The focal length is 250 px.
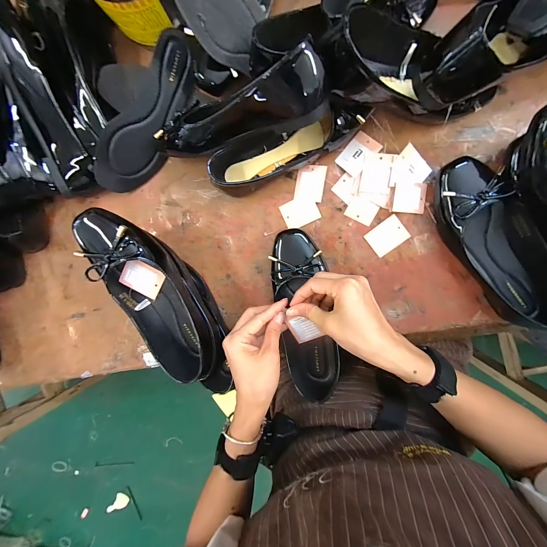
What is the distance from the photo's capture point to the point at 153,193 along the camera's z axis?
15.58 inches

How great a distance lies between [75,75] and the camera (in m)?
0.317

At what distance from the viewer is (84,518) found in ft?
4.563

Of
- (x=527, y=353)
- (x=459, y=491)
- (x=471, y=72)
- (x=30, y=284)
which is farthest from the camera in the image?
(x=527, y=353)

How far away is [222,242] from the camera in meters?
0.391

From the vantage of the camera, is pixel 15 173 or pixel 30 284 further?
pixel 30 284

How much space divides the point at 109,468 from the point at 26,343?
4.505 feet

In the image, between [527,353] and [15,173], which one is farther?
[527,353]

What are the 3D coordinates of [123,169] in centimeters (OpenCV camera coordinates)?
(-21.7, -15.1, 36.8)

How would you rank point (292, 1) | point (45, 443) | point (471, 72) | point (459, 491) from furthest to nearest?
point (45, 443), point (292, 1), point (471, 72), point (459, 491)

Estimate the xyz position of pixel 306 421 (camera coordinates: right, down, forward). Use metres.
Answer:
(0.046, 0.207, 0.356)

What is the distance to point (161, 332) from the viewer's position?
0.338m

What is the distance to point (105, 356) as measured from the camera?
0.439 metres

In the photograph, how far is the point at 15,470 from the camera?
144.8 centimetres

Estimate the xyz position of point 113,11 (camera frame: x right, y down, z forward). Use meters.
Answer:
(-0.193, -0.317, 0.308)

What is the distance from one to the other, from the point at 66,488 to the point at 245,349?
1.860 meters

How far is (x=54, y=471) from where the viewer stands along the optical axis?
52.45 inches

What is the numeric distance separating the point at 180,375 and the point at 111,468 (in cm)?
158.3

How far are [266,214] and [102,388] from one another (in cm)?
150.0

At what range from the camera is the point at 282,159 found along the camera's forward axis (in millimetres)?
358

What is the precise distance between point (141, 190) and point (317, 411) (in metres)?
0.421

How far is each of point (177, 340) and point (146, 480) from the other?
1595mm
